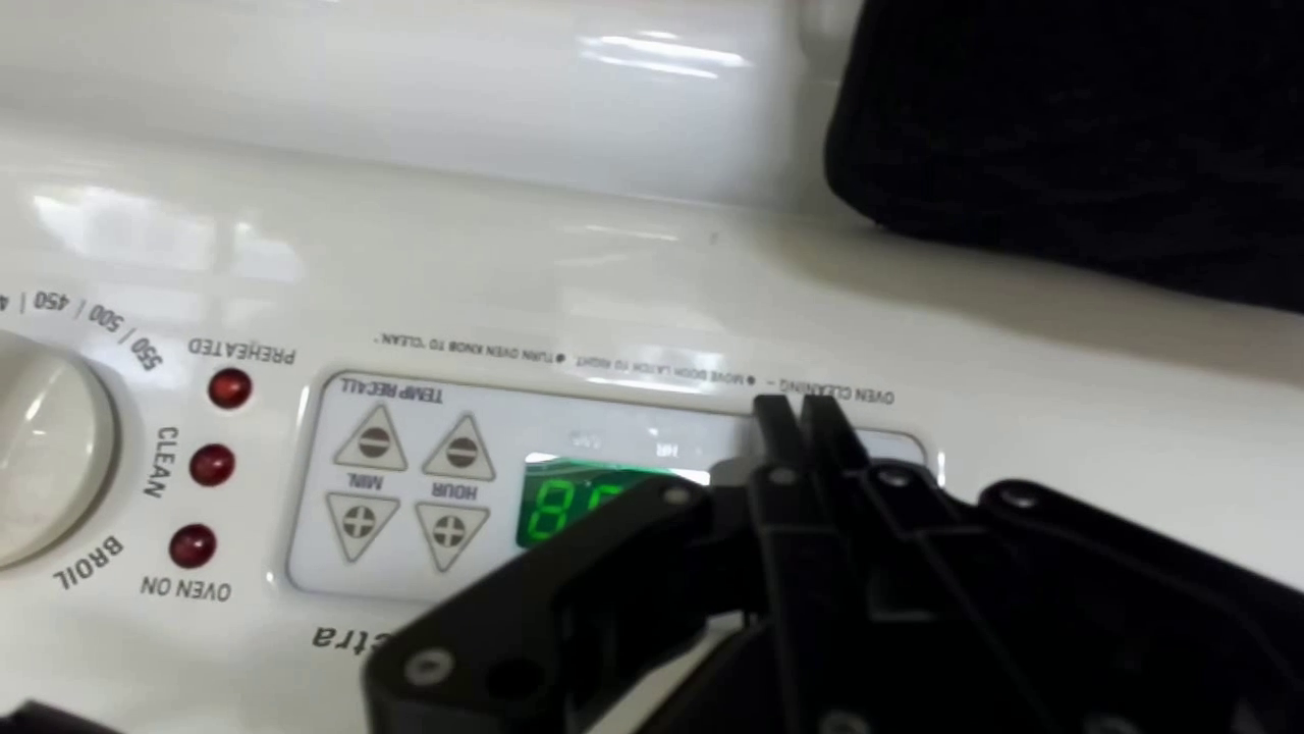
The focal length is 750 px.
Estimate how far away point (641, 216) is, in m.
0.19
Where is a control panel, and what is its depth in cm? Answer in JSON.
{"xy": [402, 571], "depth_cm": 16.7}
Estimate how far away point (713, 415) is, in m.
0.18
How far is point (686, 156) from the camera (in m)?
0.28
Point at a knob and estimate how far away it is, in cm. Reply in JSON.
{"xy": [46, 449], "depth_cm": 15.6}
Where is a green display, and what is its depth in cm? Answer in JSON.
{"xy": [581, 485], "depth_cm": 17.4}
